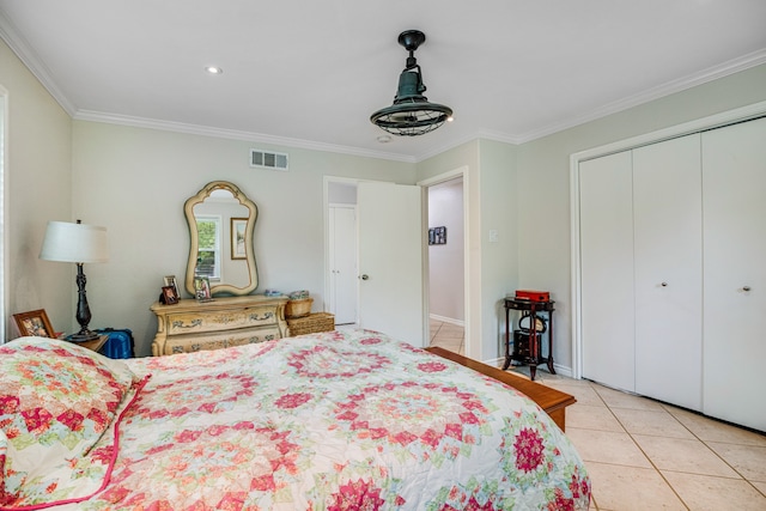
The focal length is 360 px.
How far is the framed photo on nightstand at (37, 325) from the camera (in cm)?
207.7
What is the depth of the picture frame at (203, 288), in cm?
326.6
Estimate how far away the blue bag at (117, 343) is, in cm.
275.0
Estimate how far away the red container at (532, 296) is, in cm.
343.8
